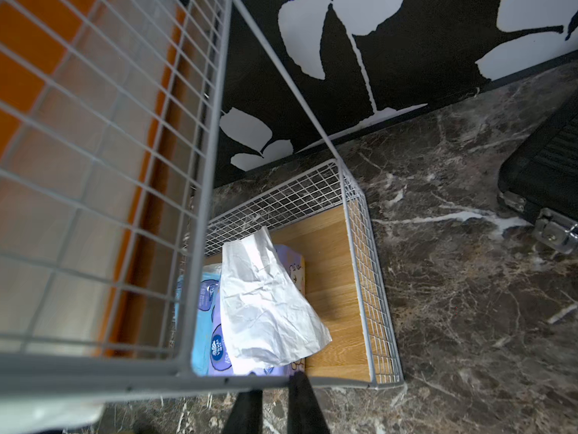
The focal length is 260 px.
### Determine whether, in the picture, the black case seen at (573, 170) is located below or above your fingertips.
The black case seen at (573, 170) appears above the fingertips in the picture.

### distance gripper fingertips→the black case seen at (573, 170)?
The fingertips are 23.1 cm from the black case seen at (573, 170).

